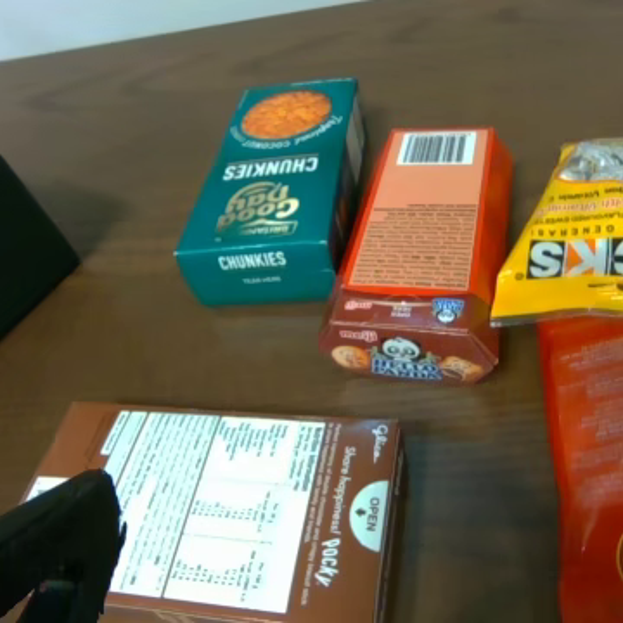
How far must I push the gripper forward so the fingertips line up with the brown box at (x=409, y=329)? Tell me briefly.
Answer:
5.4 inches forward.
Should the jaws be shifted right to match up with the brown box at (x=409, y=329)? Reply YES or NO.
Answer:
YES
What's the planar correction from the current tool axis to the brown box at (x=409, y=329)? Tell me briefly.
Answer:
The gripper should go 0.4 inches right and 1.3 inches down.
